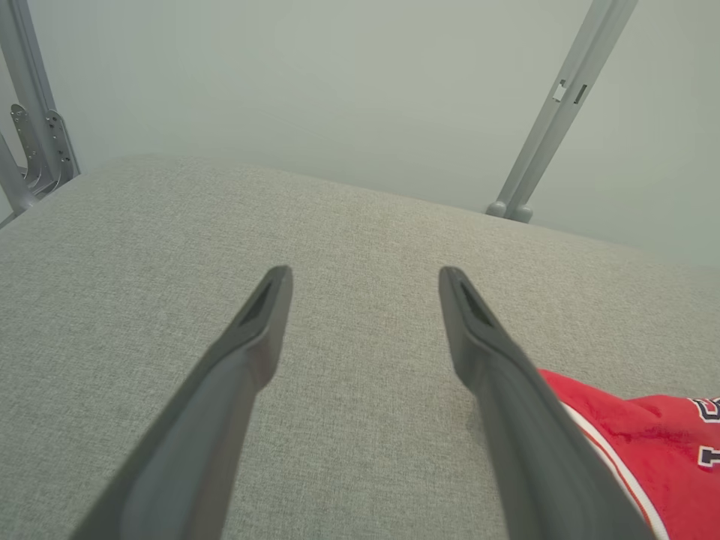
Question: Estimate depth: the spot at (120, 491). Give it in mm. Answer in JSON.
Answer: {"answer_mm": 54}

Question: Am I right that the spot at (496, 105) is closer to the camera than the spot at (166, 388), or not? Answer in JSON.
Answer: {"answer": false}

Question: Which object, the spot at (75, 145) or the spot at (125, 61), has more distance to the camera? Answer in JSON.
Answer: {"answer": "spot at (75, 145)"}

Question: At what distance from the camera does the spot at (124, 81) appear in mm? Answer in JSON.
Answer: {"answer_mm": 641}

